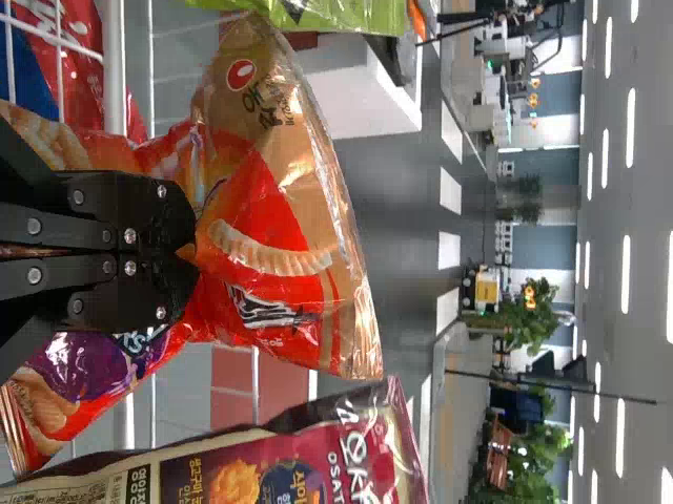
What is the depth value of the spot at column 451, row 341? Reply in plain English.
The spot at column 451, row 341 is at a depth of 522.7 cm.
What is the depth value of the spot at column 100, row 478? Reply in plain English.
The spot at column 100, row 478 is at a depth of 18.1 cm.
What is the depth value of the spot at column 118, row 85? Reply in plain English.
The spot at column 118, row 85 is at a depth of 25.5 cm.
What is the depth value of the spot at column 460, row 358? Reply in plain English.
The spot at column 460, row 358 is at a depth of 546.0 cm.
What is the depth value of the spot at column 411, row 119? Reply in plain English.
The spot at column 411, row 119 is at a depth of 201.5 cm.
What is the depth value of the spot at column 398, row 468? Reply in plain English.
The spot at column 398, row 468 is at a depth of 22.5 cm.
